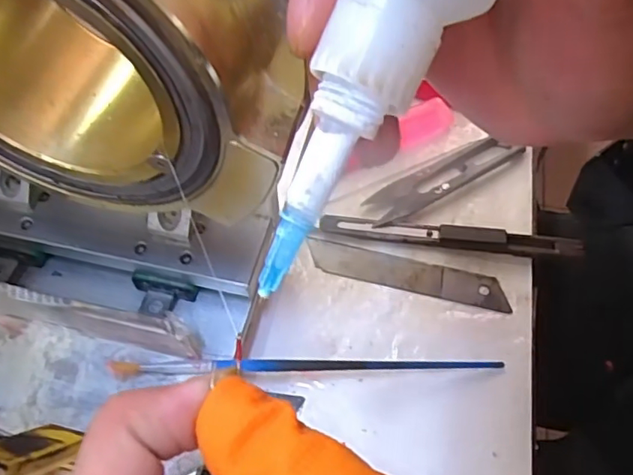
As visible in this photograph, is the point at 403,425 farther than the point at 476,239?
No

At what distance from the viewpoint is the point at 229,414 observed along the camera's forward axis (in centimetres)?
10.3

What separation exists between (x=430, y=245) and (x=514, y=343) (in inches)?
2.39

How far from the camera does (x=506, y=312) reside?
26.1cm

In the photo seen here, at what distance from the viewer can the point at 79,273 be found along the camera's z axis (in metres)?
0.247

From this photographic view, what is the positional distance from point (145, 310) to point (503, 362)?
15.9cm

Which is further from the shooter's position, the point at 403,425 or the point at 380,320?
the point at 380,320

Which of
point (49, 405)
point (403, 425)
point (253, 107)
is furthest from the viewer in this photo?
point (403, 425)

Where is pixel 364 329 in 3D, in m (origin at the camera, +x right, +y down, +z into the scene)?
(0.022, 0.042, 0.257)

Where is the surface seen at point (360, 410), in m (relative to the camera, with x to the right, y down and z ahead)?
(0.019, 0.074, 0.238)

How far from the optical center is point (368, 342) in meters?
0.254

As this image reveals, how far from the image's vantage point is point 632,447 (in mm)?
335

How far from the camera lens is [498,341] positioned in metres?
0.254

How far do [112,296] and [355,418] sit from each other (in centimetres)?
11.7

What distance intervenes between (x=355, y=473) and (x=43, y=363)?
0.169 metres

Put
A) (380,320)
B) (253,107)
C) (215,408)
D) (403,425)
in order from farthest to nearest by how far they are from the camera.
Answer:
(380,320) → (403,425) → (253,107) → (215,408)

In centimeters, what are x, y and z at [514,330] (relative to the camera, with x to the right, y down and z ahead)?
(9.2, 4.3, 25.7)

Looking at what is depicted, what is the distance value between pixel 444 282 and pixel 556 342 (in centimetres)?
17.7

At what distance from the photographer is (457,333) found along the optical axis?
25.7 cm

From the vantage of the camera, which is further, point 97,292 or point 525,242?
point 525,242

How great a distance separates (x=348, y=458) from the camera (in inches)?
4.00

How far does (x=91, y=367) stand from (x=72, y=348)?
0.45 inches

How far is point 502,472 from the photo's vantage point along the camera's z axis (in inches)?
8.75
